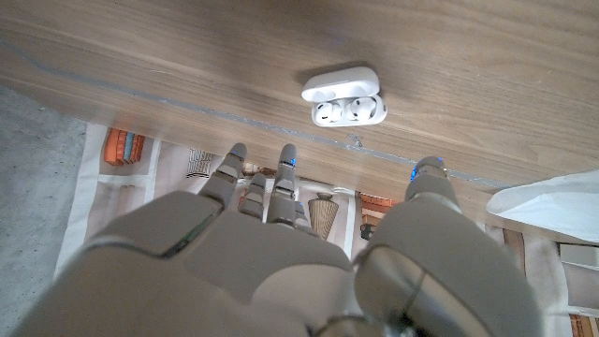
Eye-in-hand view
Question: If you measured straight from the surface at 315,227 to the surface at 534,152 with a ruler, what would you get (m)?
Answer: about 0.409 metres

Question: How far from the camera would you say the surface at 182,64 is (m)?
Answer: about 0.190 metres

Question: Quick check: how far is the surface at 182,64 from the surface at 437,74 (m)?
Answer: about 0.208 metres

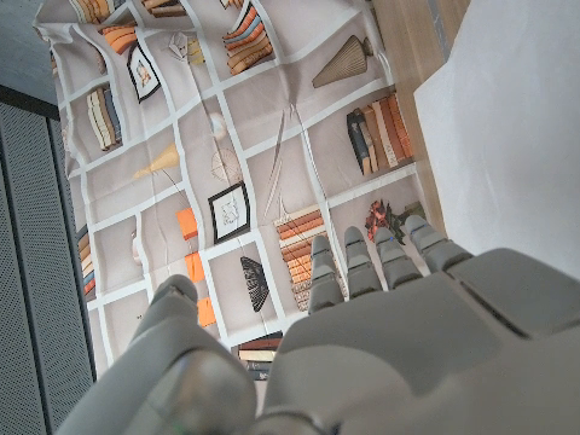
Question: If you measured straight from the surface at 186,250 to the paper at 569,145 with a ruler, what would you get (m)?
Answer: about 0.660 metres

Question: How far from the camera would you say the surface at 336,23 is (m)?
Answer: about 0.563 metres

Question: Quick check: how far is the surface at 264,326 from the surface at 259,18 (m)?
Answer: about 0.637 metres

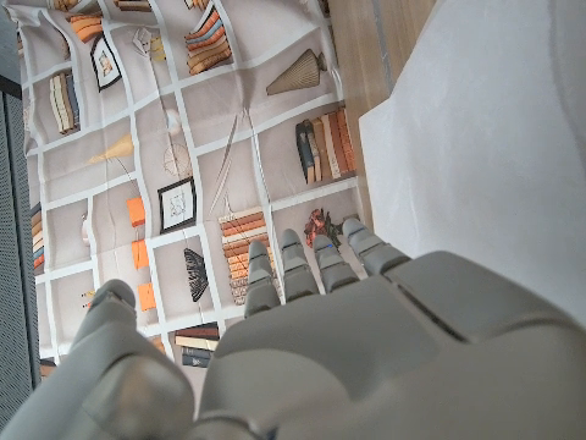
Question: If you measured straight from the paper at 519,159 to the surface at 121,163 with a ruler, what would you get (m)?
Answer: about 0.730 metres

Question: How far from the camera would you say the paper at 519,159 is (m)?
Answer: about 0.134 metres

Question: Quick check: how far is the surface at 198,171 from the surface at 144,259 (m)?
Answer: about 0.232 metres

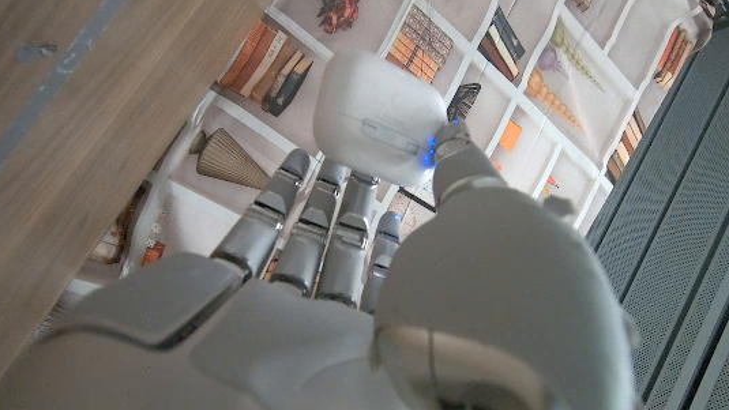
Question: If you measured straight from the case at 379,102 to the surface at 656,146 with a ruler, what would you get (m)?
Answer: about 1.866 metres

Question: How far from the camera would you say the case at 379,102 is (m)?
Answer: about 0.124 metres

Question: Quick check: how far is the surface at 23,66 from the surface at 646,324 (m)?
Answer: about 1.623 metres

